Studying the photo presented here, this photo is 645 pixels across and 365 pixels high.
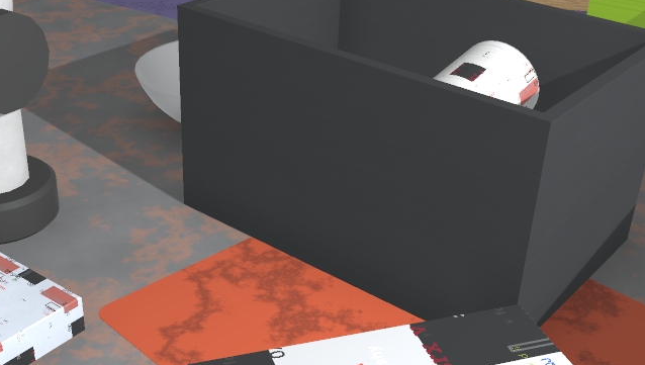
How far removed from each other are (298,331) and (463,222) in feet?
0.436

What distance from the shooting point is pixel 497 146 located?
0.537 metres

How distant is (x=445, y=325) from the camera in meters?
0.533

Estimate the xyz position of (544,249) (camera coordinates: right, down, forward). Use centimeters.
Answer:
(14.0, 4.2, 57.5)

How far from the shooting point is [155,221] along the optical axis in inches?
28.44

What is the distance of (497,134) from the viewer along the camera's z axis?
1.753 feet

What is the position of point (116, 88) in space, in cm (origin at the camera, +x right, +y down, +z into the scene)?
(-22.0, -10.0, 95.8)

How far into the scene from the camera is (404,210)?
0.600 meters

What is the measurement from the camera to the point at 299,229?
2.200 feet

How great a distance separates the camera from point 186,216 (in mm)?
732

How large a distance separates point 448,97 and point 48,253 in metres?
0.328

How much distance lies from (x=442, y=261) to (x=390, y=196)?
54mm

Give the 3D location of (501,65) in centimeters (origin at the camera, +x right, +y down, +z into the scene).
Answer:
(12.8, -8.4, 65.3)

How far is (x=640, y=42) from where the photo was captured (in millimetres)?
659

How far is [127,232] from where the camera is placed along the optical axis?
0.707 metres

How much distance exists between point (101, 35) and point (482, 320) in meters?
0.719
